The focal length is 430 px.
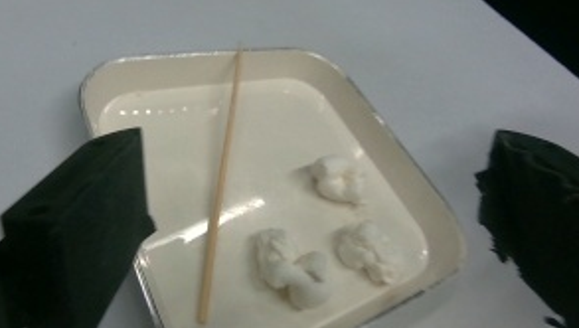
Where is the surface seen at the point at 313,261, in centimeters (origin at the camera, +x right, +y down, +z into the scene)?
(0.9, 3.9, 17.4)

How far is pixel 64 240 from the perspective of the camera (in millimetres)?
63

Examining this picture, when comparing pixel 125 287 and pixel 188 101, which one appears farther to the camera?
pixel 188 101

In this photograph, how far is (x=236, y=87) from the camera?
234 millimetres

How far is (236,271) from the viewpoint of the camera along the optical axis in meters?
0.17

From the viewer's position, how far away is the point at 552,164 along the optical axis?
0.08 m

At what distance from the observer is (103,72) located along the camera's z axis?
0.19 meters

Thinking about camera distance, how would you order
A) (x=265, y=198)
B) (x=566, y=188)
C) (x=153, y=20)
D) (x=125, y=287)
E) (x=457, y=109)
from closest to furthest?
1. (x=566, y=188)
2. (x=125, y=287)
3. (x=265, y=198)
4. (x=153, y=20)
5. (x=457, y=109)

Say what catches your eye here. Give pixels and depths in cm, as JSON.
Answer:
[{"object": "thin wooden stick", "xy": [220, 178], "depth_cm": 19.7}]

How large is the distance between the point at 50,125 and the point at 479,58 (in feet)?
1.15

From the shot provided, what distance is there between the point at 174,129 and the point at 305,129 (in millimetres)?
73

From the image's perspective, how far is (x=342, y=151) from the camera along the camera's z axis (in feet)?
0.79

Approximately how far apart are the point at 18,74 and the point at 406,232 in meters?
0.20

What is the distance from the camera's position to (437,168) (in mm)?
266

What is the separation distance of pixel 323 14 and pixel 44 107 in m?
0.22

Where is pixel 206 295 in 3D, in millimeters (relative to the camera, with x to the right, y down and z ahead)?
(-31, 49, 162)

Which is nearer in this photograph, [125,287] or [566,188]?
[566,188]

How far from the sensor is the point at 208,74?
8.94 inches
